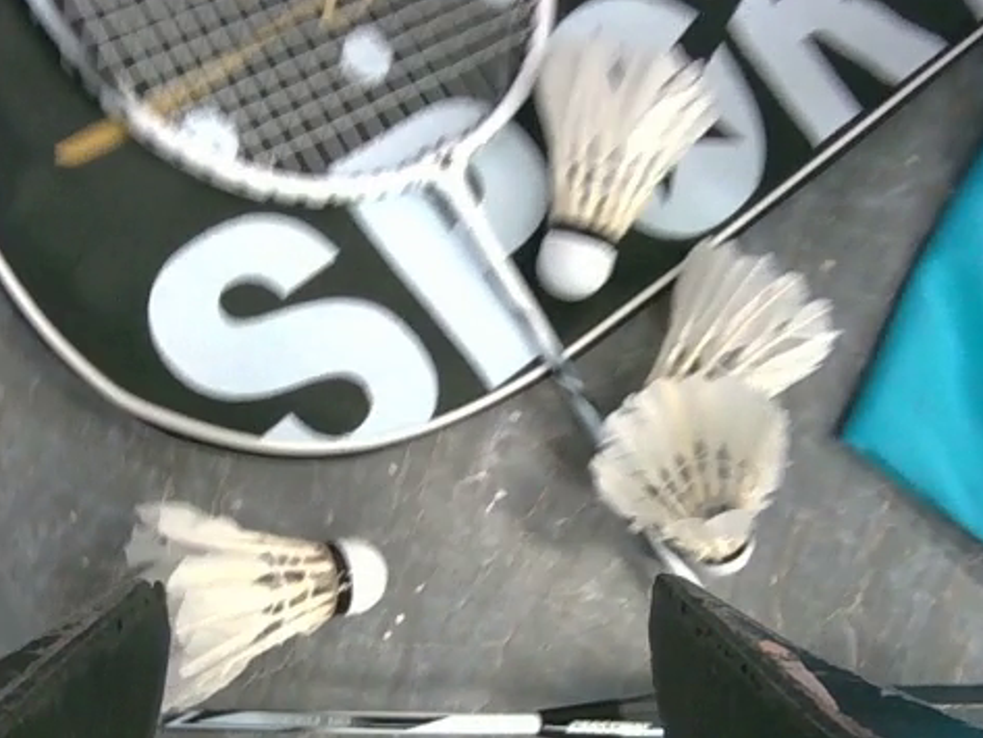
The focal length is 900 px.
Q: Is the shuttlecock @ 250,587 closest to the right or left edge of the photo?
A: Left.
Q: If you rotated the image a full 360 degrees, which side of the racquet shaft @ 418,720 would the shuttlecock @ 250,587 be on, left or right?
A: Left.
